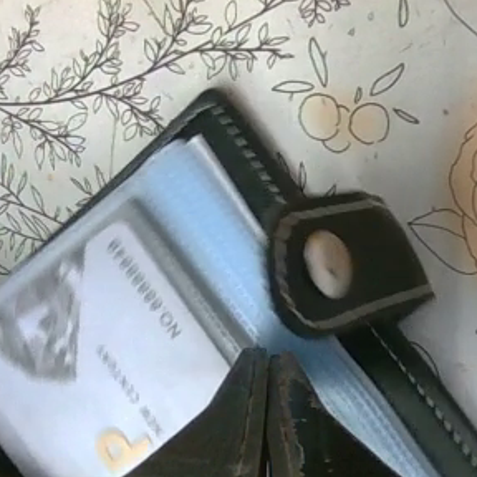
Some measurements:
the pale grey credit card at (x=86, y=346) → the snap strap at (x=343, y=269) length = 6.2 cm
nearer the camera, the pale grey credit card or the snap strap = the snap strap
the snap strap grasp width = 2.9 cm
